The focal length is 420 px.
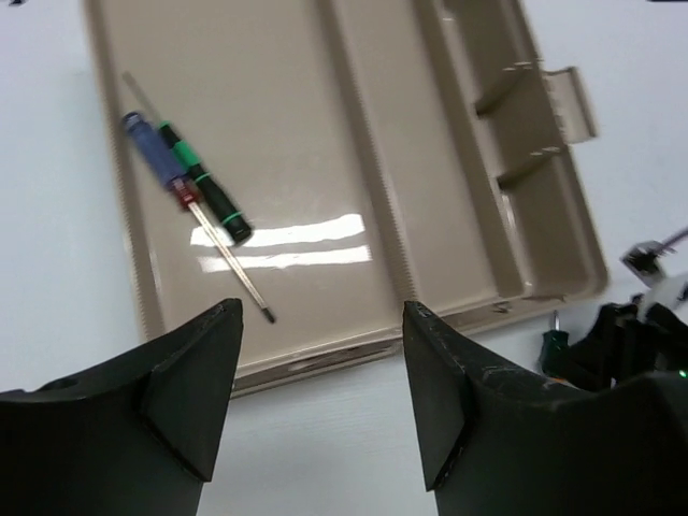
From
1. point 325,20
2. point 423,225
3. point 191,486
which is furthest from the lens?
point 423,225

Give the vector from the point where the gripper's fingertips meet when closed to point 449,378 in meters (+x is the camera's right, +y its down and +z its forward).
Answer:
(0.028, 0.007, -0.065)

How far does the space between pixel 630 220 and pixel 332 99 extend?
1.598ft

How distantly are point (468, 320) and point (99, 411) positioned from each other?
0.40 metres

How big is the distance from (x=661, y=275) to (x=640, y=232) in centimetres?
22.6

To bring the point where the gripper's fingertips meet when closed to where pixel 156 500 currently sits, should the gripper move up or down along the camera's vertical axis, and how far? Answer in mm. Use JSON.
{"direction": "down", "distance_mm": 31}

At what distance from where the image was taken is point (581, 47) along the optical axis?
610 mm

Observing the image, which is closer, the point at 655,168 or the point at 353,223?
the point at 353,223

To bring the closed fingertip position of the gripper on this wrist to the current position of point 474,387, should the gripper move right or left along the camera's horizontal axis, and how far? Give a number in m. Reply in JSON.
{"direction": "right", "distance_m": 0.029}

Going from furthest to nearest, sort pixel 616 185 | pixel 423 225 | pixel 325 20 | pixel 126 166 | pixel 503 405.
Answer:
pixel 616 185
pixel 423 225
pixel 325 20
pixel 126 166
pixel 503 405

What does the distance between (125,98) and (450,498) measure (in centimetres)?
31.4

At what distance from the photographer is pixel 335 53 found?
0.31 m

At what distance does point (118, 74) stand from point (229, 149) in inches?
3.65

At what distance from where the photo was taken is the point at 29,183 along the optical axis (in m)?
0.46

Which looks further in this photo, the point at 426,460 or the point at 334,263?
the point at 334,263

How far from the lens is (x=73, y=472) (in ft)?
0.20

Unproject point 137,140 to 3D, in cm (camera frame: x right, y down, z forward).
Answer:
(-13.6, -8.3, 28.6)

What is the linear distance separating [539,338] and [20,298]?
59.8 cm

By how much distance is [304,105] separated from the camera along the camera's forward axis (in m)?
0.32

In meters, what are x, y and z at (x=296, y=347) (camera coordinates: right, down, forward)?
(-0.027, 0.059, 0.290)

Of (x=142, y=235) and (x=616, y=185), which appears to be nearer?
(x=142, y=235)

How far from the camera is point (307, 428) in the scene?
469 mm

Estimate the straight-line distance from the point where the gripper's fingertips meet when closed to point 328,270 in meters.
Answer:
0.15

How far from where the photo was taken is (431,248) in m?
0.38

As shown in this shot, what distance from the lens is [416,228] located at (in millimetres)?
382

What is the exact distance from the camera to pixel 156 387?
0.08m

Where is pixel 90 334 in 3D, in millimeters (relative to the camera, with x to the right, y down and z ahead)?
(-262, 78, 448)
